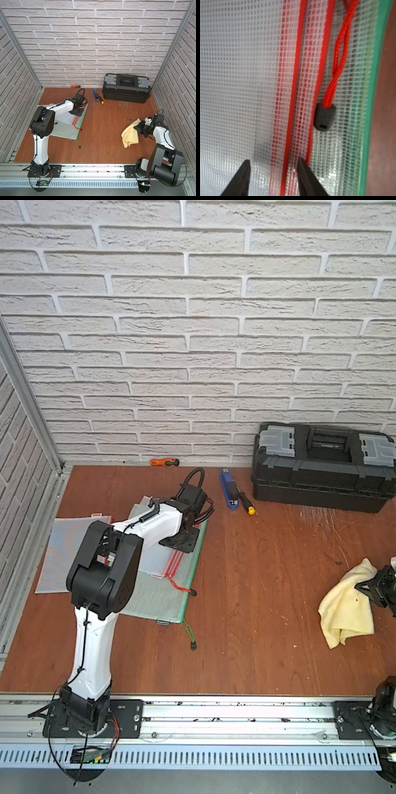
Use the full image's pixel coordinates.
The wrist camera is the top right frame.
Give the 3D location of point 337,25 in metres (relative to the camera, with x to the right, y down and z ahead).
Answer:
(0.027, -0.048, 0.085)

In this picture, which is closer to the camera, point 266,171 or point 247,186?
point 247,186

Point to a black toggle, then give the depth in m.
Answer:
(324,119), 0.090 m

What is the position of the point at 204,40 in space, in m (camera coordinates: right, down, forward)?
(-0.084, -0.049, 0.084)

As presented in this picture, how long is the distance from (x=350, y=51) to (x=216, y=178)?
0.545 ft

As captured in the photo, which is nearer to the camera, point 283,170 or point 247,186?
point 247,186

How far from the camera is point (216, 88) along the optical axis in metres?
0.089

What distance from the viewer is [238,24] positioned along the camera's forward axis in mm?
82

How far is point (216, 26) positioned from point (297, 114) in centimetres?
9.9

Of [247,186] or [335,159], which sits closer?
[247,186]

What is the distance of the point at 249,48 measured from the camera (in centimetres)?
8.4

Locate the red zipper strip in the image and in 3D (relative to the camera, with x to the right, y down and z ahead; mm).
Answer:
(291, 101), at (-6, 3, 90)

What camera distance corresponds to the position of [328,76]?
0.090m

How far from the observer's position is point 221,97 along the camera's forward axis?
90mm

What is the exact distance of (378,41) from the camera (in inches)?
3.36

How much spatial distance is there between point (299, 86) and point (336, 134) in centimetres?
4.6

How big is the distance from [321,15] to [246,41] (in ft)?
0.190

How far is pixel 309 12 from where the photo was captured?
8.1cm

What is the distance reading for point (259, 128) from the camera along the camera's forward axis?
94mm
